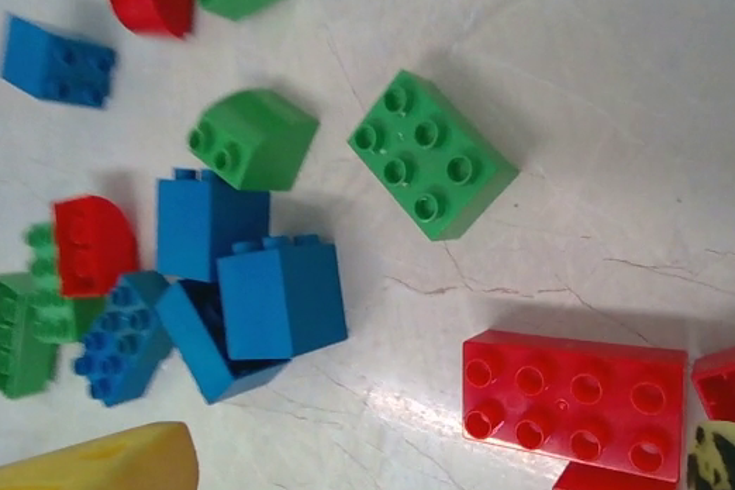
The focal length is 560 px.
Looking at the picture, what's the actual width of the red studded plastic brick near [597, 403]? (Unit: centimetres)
3.4
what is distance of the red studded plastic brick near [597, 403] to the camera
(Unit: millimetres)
154
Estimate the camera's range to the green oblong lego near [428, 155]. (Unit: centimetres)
17.5
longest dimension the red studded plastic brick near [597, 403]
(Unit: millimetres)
63
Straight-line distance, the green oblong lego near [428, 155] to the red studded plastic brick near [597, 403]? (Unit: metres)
0.089
